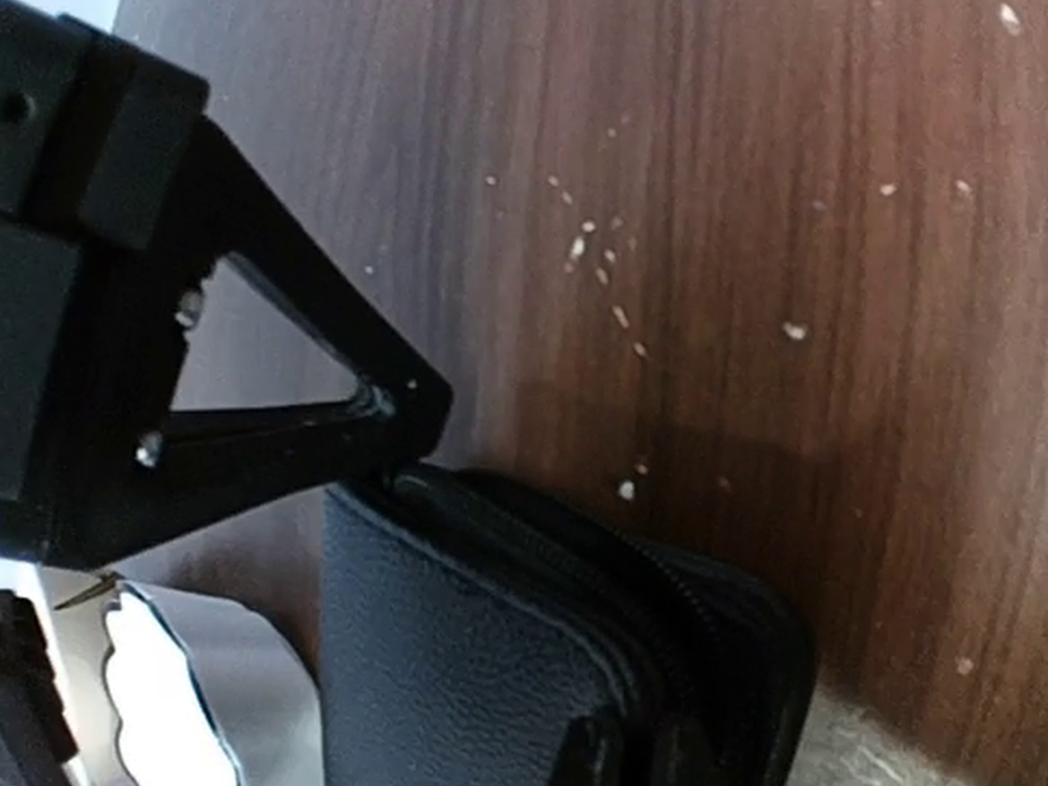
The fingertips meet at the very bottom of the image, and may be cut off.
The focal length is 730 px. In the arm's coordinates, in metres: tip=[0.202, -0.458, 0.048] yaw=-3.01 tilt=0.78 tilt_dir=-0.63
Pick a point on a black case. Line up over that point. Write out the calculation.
Black case: pixel (492, 622)
Where the gripper would land: (747, 683)
Offset right in the image ≈ -0.026 m
Offset up in the image ≈ 0.015 m
Image right, in the arm's axes = (cos(yaw), sin(yaw)) = (cos(-3.01), sin(-3.01)) = (-0.991, -0.131)
Image up, in the arm's axes = (-sin(yaw), cos(yaw)) = (0.131, -0.991)
Move = offset right × image right + offset up × image up = -0.026 × (-0.991, -0.131) + 0.015 × (0.131, -0.991) = (0.028, -0.011) m
New position = tip + move = (0.202, -0.458) + (0.028, -0.011) = (0.230, -0.469) m
Distance to move = √(0.028² + (-0.011)²) = 0.030 m
Lined up before moving (within 0.02 m)? 0.030 ≥ 0.02, so no
